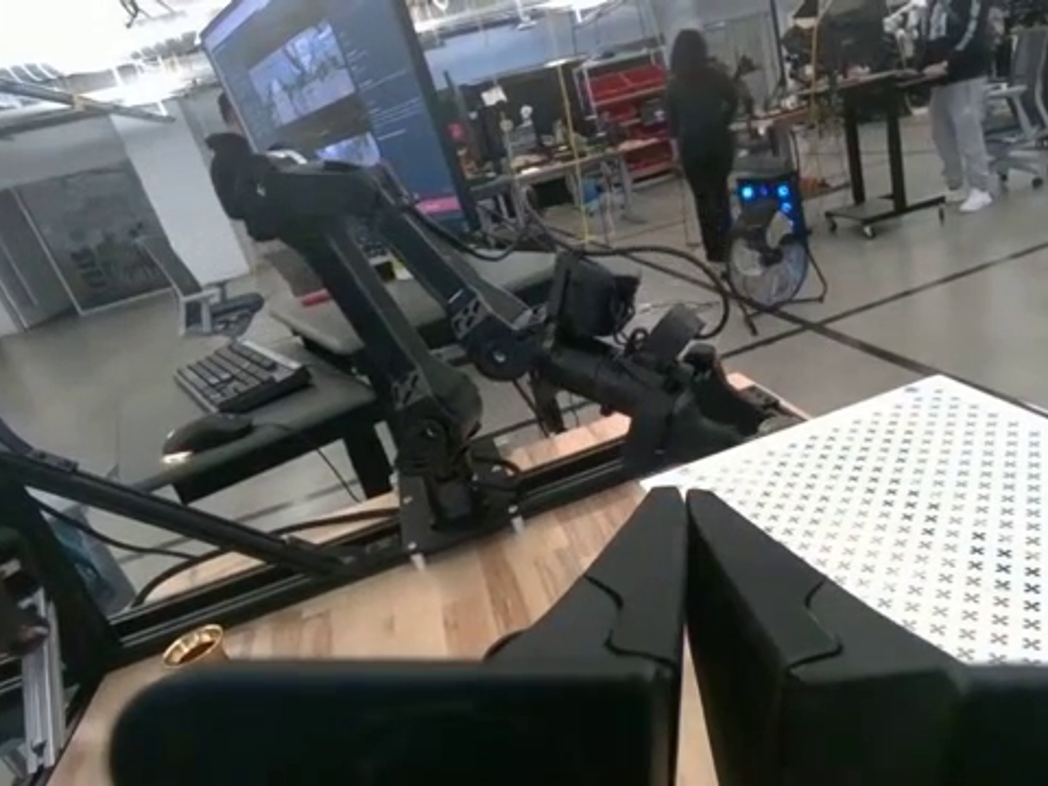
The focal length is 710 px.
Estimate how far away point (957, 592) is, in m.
0.309
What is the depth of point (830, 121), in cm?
466.3
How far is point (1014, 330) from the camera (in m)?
2.900
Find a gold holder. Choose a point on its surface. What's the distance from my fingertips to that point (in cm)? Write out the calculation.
Where the fingertips would meet: at (687, 514), depth ≈ 10.9 cm
Gold holder: at (206, 640), depth ≈ 40.8 cm
Forward = object depth - fingertip depth = 40.8 - 10.9 = 29.9 cm
Right of the fingertips ≈ -24.8 cm
Down from the fingertips ≈ 12.4 cm
Straight-line distance = √(forward² + right² + down²) = √(29.9² + (-24.8)² + 12.4²) = 40.8 cm
